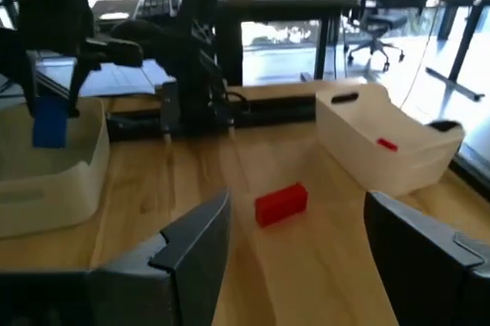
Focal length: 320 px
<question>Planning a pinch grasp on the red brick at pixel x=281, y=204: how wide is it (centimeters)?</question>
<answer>The span of the red brick at pixel x=281, y=204 from edge to edge is 3.6 cm.</answer>
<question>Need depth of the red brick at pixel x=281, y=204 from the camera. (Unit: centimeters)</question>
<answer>The camera is separated from the red brick at pixel x=281, y=204 by 38.2 cm.</answer>
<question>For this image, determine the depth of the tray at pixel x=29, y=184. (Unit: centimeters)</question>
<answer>From the viewpoint of this photo, the tray at pixel x=29, y=184 is 32.1 cm away.</answer>
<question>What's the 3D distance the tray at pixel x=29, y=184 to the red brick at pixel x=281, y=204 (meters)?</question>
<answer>The direct distance between the tray at pixel x=29, y=184 and the red brick at pixel x=281, y=204 works out to 0.267 m.</answer>
